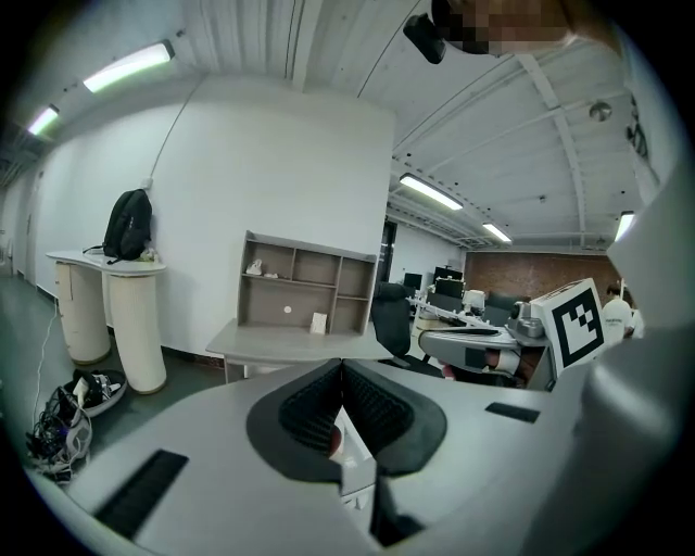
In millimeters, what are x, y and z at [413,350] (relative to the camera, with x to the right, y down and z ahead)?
(1187, 1280, 2612)

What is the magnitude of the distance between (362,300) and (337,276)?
0.996 ft

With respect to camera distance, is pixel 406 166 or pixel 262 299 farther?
pixel 406 166

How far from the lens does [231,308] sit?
3.327 feet

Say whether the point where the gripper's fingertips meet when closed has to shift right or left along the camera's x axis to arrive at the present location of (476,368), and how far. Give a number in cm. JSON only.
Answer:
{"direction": "right", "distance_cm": 11.0}

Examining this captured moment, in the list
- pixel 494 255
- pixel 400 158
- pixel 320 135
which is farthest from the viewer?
pixel 494 255

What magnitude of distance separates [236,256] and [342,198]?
876 millimetres

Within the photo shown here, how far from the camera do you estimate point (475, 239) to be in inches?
164.06

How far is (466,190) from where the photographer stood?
2.342 meters

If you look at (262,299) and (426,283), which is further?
(426,283)

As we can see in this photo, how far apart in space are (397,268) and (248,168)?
4032 millimetres

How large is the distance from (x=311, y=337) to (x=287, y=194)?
98.8cm

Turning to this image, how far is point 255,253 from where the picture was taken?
3.337 feet

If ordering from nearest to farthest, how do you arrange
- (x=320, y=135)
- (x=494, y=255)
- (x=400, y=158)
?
(x=320, y=135), (x=400, y=158), (x=494, y=255)

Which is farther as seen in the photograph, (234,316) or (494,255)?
(494,255)

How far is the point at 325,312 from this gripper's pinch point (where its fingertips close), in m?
1.133

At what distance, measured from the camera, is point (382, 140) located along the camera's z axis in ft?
4.017

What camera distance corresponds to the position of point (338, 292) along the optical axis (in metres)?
1.228

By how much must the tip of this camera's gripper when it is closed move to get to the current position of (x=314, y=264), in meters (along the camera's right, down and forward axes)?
(-0.228, -0.146, 1.035)

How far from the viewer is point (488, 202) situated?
2429 millimetres

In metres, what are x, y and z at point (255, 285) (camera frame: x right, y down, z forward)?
(-0.614, 0.053, 1.040)

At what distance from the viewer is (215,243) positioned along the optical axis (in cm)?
93.5

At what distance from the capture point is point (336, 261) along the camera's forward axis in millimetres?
1190

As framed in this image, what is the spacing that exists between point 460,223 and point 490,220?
28.53 inches

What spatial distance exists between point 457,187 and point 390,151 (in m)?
1.958

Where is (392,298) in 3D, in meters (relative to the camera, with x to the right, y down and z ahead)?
(0.451, 0.199, 1.526)

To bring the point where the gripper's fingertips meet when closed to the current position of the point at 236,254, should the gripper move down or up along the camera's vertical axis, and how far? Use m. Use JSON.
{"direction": "up", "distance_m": 0.209}
